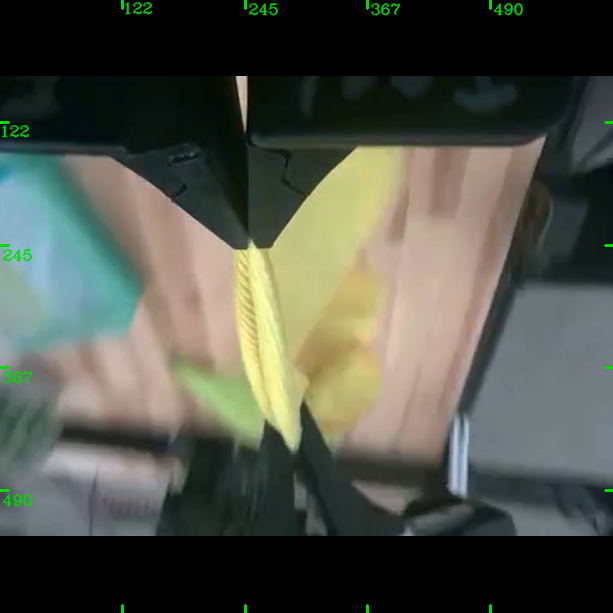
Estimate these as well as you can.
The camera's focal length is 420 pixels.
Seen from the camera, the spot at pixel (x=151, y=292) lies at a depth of 0.492 meters.
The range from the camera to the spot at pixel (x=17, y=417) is 0.557 meters.
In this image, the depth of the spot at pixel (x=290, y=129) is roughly 0.035 meters.
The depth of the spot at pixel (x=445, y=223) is 0.386 meters.
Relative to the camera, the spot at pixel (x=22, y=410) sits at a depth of 0.562 meters.
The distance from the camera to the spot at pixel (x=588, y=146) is 0.330 meters.
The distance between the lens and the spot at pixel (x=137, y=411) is 0.660 meters.
